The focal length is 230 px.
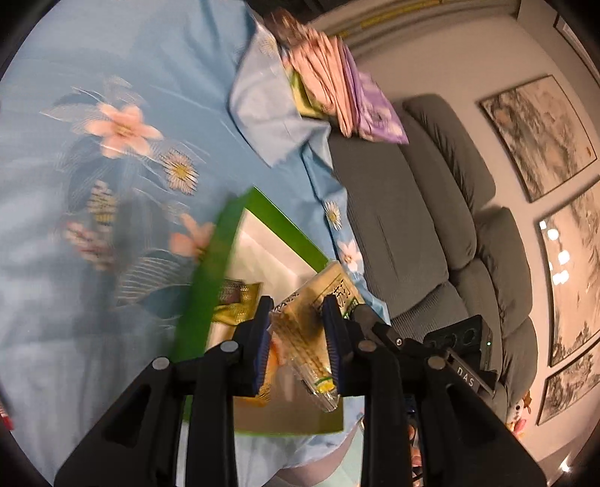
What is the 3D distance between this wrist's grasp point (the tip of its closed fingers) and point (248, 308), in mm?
100

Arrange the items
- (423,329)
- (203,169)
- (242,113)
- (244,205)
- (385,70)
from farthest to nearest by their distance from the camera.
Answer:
1. (385,70)
2. (423,329)
3. (242,113)
4. (203,169)
5. (244,205)

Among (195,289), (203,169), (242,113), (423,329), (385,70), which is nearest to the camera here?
(195,289)

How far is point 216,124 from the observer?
37.2cm

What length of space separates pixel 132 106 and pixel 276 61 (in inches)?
13.11

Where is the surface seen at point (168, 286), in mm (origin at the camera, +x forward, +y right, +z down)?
(198, -130, 40)

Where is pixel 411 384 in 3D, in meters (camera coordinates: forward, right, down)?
(0.061, 0.038, 0.048)

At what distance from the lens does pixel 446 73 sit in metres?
0.767

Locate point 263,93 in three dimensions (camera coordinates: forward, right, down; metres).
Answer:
(0.423, -0.081, -0.335)

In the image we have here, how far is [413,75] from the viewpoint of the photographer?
84.9 cm

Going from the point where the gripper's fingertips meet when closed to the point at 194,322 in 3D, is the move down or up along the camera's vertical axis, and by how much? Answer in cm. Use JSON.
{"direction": "down", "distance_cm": 3.0}

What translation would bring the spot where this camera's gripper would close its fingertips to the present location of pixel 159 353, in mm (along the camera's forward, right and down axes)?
(28, -124, 60)

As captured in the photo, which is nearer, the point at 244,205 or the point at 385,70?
the point at 244,205

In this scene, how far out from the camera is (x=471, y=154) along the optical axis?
69.4cm

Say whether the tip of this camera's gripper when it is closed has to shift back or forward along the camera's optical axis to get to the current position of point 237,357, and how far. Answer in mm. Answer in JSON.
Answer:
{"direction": "back", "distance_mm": 58}

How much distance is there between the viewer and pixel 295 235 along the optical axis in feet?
1.095

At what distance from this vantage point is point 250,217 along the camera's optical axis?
1.005 ft

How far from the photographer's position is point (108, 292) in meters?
0.143

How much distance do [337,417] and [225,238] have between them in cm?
25.2

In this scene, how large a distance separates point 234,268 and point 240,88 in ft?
1.253

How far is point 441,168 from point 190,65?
84.7cm

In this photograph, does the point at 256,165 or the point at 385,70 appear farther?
the point at 385,70

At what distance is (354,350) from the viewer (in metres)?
0.075

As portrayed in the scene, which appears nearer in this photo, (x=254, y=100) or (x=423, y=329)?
(x=254, y=100)

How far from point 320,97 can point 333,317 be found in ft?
1.847

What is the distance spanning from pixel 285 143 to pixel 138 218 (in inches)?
14.69

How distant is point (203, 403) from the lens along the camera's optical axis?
48 millimetres
